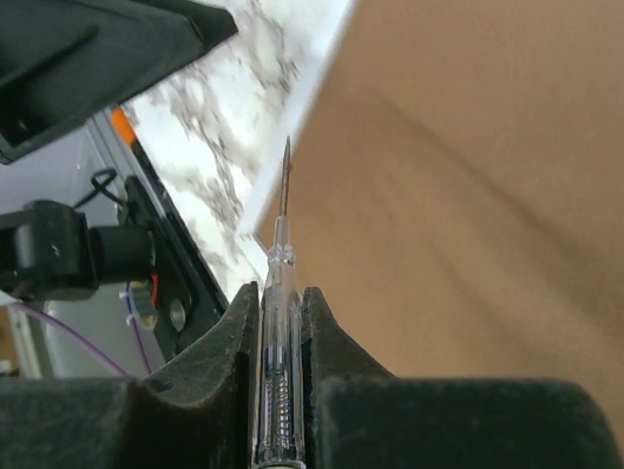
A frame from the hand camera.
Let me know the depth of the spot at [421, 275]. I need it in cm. Roughly 23.0 cm.
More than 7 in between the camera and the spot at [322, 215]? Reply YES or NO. YES
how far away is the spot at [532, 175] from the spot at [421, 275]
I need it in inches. I get 2.8 in.
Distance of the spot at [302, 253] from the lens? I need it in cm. About 29.4 cm from the camera.
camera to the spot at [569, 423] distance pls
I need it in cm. The spot at [569, 423] sits about 3.2 cm away.
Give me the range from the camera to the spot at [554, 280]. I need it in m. Approximately 0.183 m.
